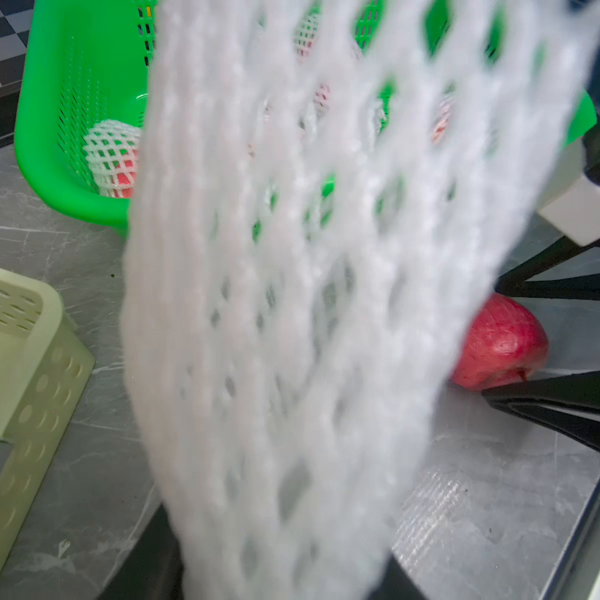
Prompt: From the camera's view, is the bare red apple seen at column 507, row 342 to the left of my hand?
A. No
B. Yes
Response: A

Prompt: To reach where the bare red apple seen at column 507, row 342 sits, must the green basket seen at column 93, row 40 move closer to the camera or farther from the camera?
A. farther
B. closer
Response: B

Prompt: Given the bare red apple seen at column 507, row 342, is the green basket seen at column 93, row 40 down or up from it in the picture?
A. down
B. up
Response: B

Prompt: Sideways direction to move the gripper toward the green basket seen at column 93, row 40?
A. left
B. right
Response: A

